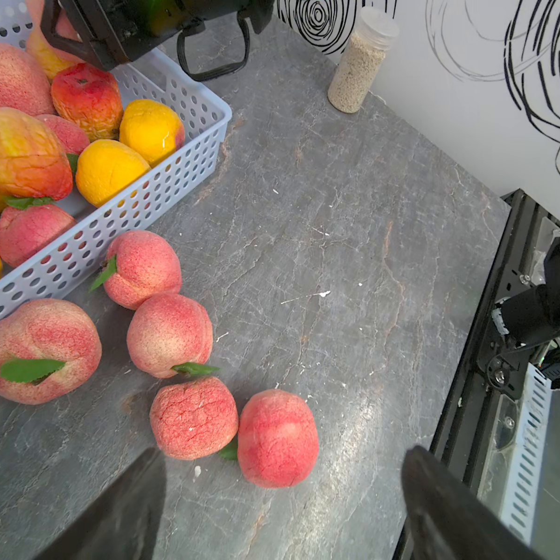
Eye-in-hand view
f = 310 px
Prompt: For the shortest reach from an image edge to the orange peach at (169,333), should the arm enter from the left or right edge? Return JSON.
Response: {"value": "left"}

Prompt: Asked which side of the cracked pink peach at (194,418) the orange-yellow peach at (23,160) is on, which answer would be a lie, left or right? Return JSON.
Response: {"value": "right"}

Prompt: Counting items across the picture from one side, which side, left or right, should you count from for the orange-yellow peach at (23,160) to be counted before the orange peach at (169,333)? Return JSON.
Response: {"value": "left"}

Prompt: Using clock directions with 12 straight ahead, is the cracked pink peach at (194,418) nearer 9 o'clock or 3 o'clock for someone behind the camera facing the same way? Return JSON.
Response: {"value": "9 o'clock"}

